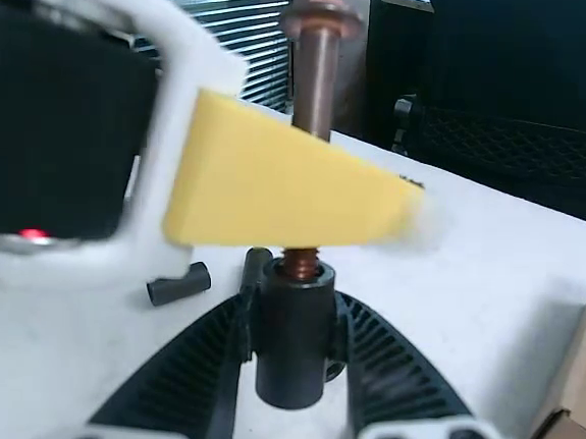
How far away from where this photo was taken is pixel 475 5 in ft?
2.237

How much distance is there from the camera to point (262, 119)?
0.071 metres

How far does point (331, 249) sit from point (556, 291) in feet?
0.540

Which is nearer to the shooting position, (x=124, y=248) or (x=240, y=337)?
(x=124, y=248)

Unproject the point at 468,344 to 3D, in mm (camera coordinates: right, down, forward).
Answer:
(106, 76, 272)

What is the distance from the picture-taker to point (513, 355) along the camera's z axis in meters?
0.269

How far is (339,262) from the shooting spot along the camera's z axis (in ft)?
1.061

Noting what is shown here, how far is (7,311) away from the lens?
24.8cm

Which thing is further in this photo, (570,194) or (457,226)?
(570,194)

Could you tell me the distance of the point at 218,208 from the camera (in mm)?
72

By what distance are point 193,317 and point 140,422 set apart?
7.23 inches

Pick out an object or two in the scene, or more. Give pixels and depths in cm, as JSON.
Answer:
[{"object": "black sleeve", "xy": [294, 341], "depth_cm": 11.1}]

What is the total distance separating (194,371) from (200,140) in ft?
0.164

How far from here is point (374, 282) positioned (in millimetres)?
310

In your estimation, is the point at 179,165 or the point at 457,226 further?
the point at 457,226

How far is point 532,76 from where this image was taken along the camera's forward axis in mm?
676

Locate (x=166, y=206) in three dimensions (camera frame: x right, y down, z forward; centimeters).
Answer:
(-1.9, -0.2, 7.0)

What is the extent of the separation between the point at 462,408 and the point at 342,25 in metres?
0.082
